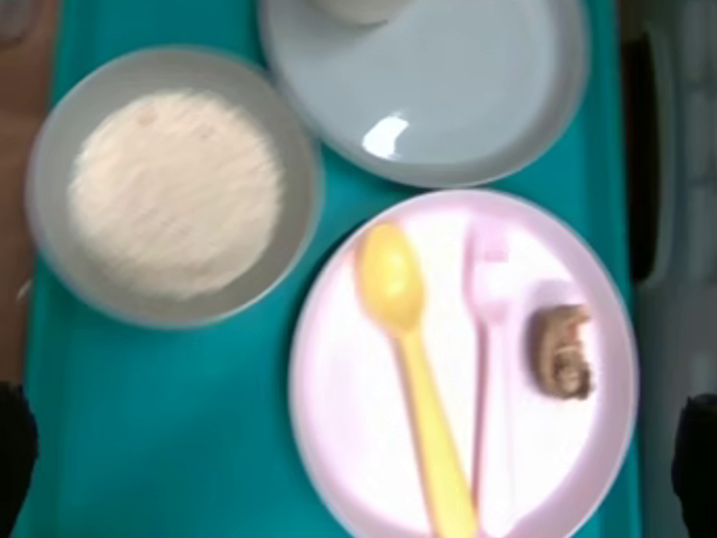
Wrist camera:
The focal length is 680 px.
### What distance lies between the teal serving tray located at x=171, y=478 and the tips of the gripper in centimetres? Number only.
25.3

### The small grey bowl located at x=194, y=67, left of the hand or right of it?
left

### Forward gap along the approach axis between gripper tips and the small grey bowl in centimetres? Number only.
23.1

